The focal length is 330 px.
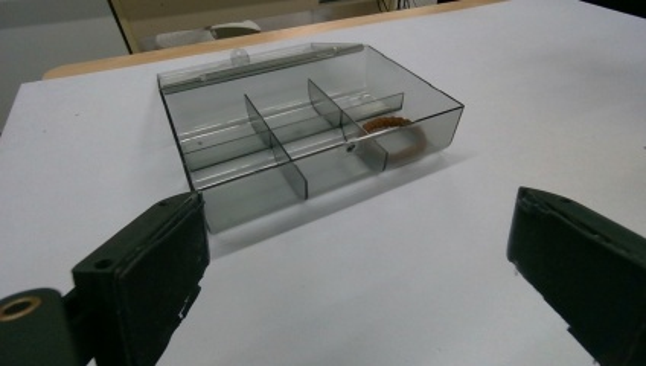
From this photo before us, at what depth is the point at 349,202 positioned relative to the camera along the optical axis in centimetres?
22.0

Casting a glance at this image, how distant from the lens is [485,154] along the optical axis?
0.255 meters

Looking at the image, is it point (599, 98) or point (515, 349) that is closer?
point (515, 349)

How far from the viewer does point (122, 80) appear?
34.8cm

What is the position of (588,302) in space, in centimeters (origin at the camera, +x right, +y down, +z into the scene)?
(5.5, 2.5, 6.8)

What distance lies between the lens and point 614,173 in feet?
0.783

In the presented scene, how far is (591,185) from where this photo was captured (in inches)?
9.06

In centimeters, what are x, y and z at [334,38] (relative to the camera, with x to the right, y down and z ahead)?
(1.5, -18.8, 43.0)

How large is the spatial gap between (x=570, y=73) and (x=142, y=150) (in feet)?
1.421

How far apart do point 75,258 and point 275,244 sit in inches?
4.52

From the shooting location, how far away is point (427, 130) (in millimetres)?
222

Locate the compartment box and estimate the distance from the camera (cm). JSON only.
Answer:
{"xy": [305, 144], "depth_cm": 25.7}

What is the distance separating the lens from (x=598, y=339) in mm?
67

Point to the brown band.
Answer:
(392,130)

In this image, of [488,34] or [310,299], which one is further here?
[488,34]

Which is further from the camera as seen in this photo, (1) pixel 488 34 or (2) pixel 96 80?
(1) pixel 488 34

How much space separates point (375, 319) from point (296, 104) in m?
0.201

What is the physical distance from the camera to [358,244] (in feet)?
0.642

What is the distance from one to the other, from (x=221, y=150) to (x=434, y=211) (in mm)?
152
